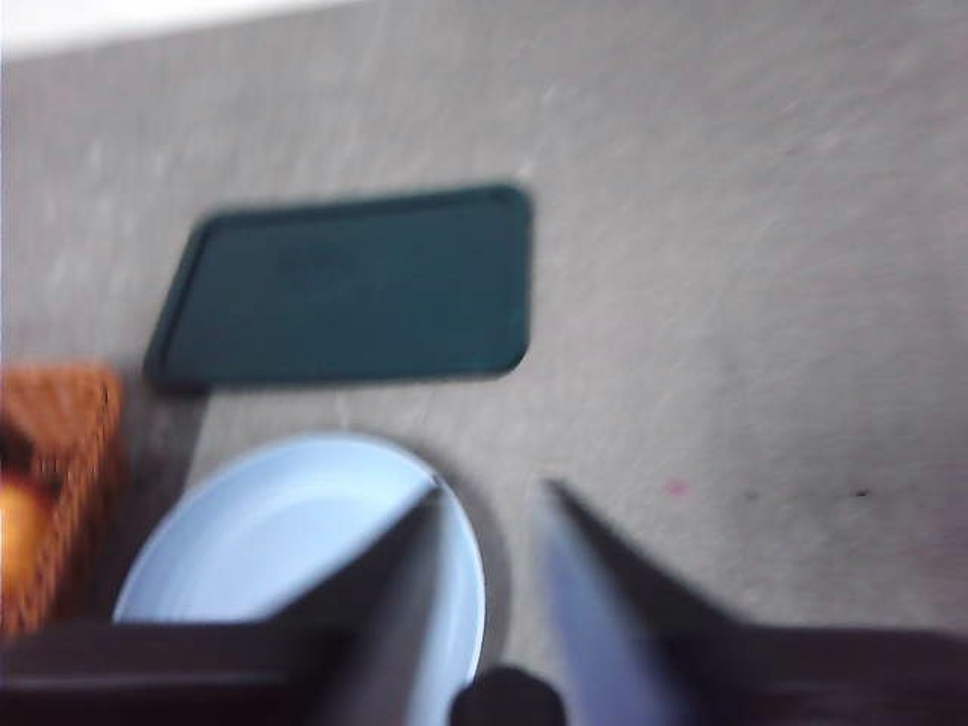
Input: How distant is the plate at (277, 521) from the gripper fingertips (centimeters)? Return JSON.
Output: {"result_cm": 31.7}
